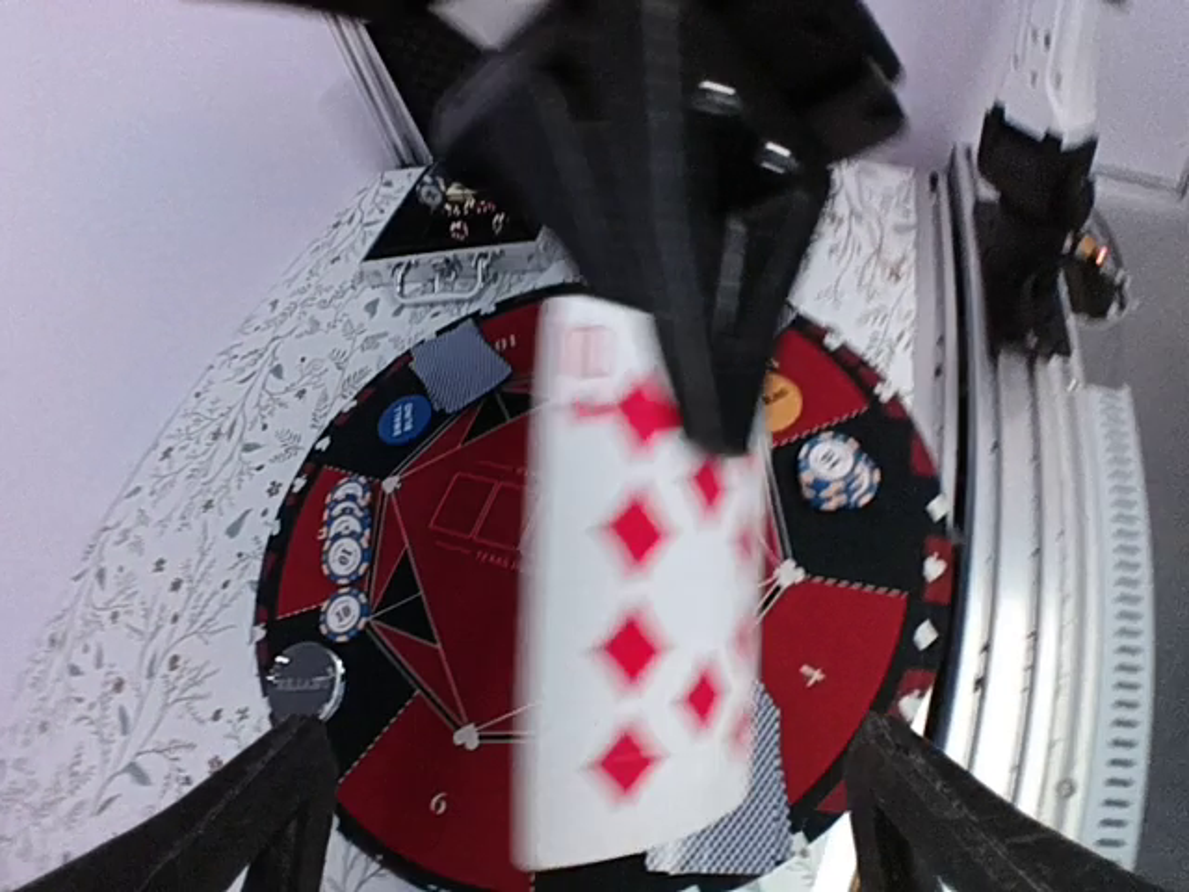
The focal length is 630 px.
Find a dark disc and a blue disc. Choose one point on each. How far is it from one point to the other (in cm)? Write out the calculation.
Dark disc: at (303, 682), depth ≈ 36.7 cm
Blue disc: at (404, 420), depth ≈ 49.2 cm
Offset across the image ≈ 17.9 cm
Depth offset = 49.2 - 36.7 = 12.5 cm
Straight-line distance = sqrt(offset across the image^2 + depth offset^2) = sqrt(17.9^2 + 12.5^2) = 21.8 cm
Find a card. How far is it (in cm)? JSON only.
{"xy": [641, 614], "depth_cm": 9.5}
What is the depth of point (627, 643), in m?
0.094
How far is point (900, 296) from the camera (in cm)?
46.1
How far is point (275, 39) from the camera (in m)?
0.627
